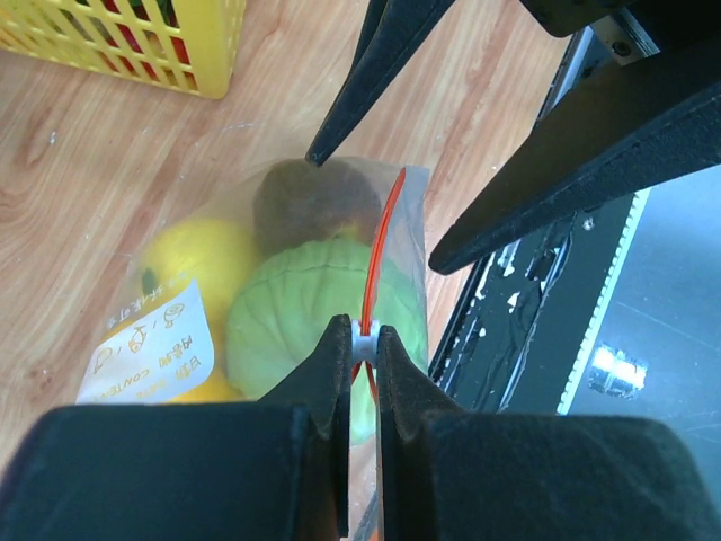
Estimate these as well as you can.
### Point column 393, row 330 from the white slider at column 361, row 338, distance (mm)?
Approximately 11 mm.

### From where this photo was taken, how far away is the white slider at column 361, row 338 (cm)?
Looks like 12.6 cm.

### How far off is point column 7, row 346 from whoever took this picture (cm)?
It's about 32.1 cm away.

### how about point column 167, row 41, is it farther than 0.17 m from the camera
yes

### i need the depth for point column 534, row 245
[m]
About 0.413 m.

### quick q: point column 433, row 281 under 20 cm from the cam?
no

